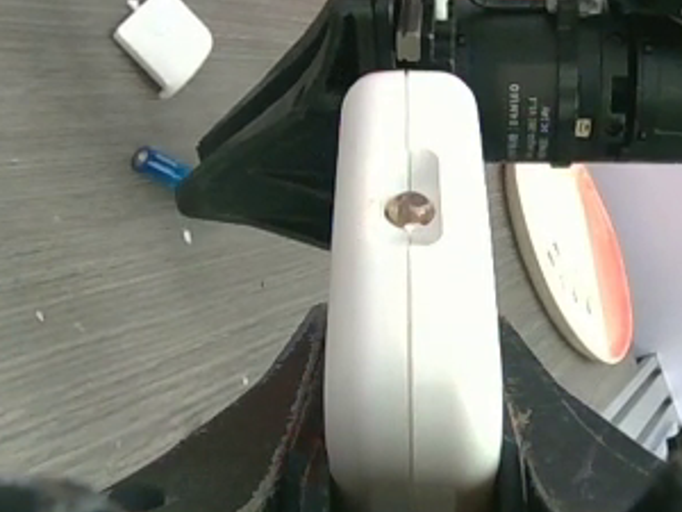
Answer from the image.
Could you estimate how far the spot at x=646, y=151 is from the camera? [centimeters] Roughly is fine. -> Around 28 cm
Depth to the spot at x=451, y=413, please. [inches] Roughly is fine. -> Around 3 in
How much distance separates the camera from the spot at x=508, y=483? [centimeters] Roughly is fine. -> Around 9 cm
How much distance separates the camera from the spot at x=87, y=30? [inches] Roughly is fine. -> Around 14 in
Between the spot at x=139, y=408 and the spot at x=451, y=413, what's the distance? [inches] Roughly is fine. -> Around 10 in
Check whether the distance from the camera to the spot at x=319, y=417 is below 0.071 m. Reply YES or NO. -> NO
